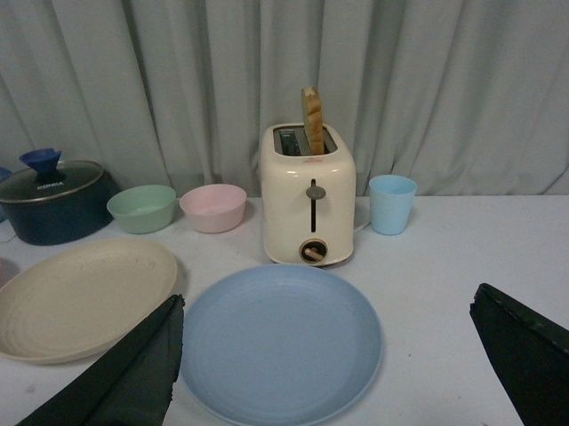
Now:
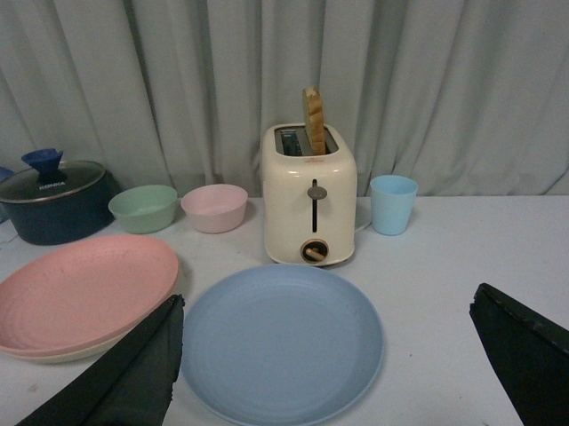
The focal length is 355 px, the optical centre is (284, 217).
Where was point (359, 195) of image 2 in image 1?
[358, 195]
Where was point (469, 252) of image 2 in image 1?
[468, 252]
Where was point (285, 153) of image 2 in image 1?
[284, 152]
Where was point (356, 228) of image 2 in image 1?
[355, 228]
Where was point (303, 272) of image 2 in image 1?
[302, 272]
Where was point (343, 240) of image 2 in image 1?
[342, 239]
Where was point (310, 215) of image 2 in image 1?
[309, 215]
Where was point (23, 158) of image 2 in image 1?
[21, 158]
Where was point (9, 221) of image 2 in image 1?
[7, 221]
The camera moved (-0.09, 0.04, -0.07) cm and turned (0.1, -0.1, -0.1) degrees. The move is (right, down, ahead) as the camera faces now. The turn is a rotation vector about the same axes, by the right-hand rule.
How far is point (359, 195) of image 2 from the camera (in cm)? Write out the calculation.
Match in image 1: (358, 195)
Lens distortion: small
Without the rotation = (358, 195) rotated by (-0.1, 0.1, 0.1) degrees = (359, 196)
Disparity in y = 196 − 195 = 1 px, too small to triangulate
Depth ≈ 72.0 cm
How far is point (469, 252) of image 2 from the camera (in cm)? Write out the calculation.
Match in image 1: (468, 252)
Lens distortion: small
Without the rotation = (468, 252) rotated by (-0.1, 0.1, 0.1) degrees = (469, 253)
Disparity in y = 253 − 252 = 1 px, too small to triangulate
Depth ≈ 55.9 cm
